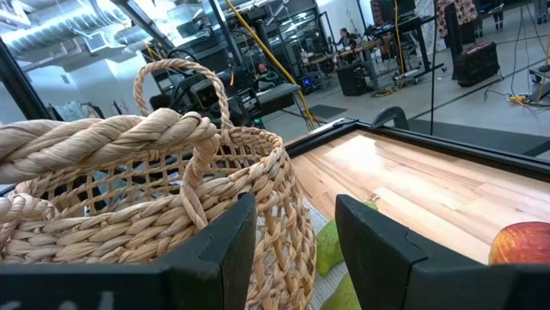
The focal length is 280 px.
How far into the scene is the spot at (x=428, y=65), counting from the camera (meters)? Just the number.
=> 4.398
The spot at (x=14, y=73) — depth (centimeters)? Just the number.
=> 61.0
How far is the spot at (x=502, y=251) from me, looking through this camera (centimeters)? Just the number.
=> 21.0
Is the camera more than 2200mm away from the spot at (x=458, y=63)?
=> Yes.
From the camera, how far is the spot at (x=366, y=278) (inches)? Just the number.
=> 3.1
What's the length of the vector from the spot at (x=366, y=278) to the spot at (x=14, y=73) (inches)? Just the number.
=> 32.8
